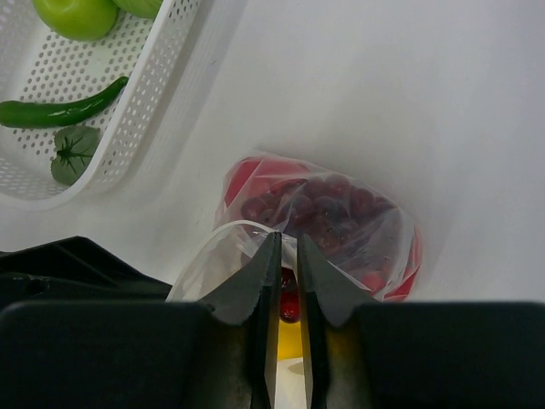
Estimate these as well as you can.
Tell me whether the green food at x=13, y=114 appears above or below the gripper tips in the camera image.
above

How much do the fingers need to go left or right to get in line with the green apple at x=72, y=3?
8.9 inches left

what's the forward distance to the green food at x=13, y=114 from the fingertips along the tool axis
10.0 inches

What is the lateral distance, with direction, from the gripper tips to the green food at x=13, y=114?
12.6 inches left

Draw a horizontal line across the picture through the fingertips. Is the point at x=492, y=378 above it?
no

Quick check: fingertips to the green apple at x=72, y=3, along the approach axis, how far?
12.2 inches

